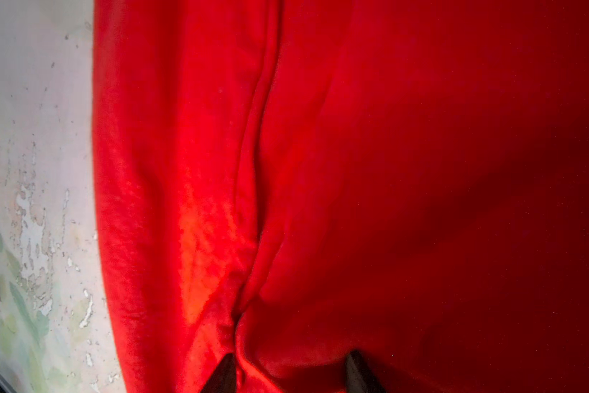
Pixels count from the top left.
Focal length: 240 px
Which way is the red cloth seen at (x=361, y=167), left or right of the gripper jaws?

right

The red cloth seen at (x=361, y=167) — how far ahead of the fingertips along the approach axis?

0.6 inches

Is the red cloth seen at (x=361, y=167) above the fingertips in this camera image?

yes

